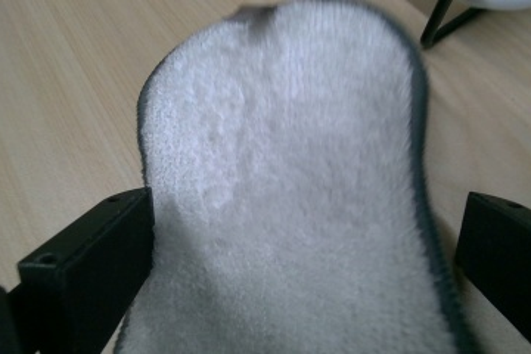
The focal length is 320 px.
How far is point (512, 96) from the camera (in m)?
0.115
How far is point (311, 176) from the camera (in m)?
0.094
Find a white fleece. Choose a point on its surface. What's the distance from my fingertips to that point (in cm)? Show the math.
Where the fingertips would meet: pixel (299, 195), depth ≈ 11.2 cm
White fleece: pixel (291, 275), depth ≈ 8.6 cm
Ahead = object depth - fingertip depth = 8.6 - 11.2 = -2.6 cm
Right of the fingertips ≈ -0.4 cm
Down from the fingertips ≈ 2.0 cm
Distance = √(ahead² + right² + down²) = √((-2.6)² + (-0.4)² + 2.0²) = 3.3 cm
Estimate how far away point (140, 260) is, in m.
0.083
